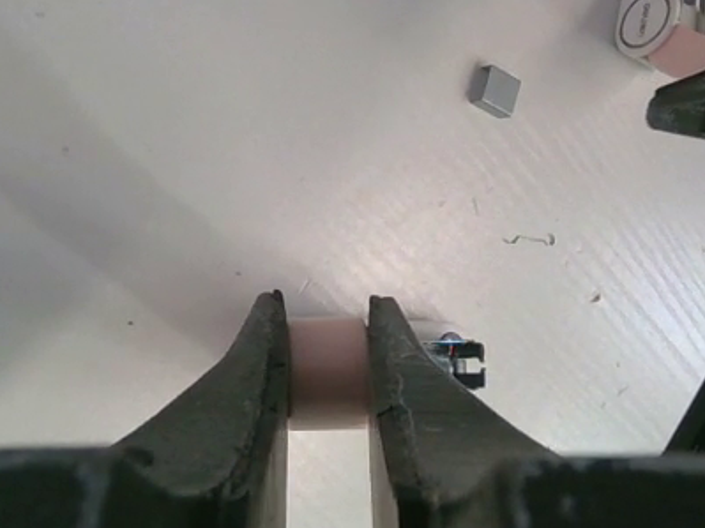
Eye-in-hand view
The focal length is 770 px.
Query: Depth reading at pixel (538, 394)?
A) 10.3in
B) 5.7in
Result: A
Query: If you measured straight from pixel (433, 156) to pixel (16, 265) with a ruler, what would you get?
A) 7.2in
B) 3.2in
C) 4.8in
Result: C
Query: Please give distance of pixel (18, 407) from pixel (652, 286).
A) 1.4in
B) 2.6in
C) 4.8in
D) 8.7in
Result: D
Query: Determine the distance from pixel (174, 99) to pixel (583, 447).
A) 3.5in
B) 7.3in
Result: B
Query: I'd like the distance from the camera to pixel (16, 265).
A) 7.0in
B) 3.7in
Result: A
